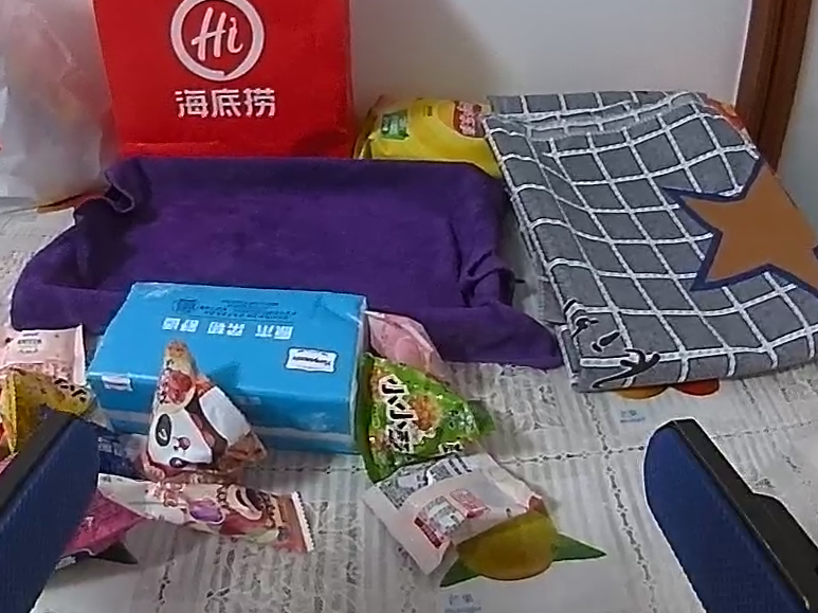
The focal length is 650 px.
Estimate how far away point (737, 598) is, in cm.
7.0
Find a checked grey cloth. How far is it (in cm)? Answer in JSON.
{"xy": [600, 170], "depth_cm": 56.9}
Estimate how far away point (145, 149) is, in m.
0.605
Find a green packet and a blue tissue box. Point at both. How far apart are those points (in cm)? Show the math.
Green packet: at (412, 414), depth: about 34.3 cm
Blue tissue box: at (283, 353), depth: about 35.4 cm
Offset across the image: about 7.8 cm
Depth offset = 35.4 - 34.3 = 1.1 cm
Distance = sqrt(offset across the image^2 + depth offset^2) = sqrt(7.8^2 + 1.1^2) = 7.9 cm
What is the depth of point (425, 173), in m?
0.580
